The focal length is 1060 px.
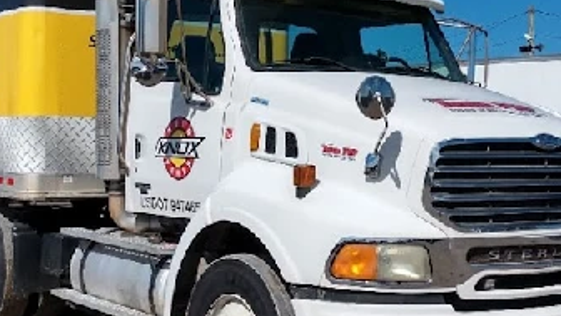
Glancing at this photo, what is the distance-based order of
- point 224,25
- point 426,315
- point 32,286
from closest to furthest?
point 426,315 < point 224,25 < point 32,286

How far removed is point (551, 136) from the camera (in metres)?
5.58

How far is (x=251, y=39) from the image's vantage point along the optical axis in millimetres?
6360

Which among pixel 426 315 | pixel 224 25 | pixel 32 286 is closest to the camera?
pixel 426 315

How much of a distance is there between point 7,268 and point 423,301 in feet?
13.9

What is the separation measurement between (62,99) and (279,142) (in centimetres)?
255

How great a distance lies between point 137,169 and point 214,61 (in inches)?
45.4

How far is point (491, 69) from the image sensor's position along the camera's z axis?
2164cm

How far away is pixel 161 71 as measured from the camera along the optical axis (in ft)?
21.3

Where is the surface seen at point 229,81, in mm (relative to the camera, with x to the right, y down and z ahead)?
(-304, -458, 6325)

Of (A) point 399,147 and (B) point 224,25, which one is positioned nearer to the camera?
(A) point 399,147

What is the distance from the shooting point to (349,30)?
674 cm

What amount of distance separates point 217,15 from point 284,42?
0.44 m

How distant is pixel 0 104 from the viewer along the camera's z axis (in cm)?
810

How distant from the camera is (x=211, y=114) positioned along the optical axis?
6425mm

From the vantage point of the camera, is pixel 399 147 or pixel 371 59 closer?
pixel 399 147

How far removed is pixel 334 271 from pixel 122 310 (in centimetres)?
228

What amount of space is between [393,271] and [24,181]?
3.67m

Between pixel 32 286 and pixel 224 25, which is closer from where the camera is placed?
pixel 224 25

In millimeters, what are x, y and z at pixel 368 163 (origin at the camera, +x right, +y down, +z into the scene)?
(443, 25, 5389)

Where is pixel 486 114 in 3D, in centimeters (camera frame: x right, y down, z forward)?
(110, -23, 571)

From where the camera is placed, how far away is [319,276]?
5.24m

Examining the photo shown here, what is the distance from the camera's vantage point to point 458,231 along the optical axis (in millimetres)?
5231
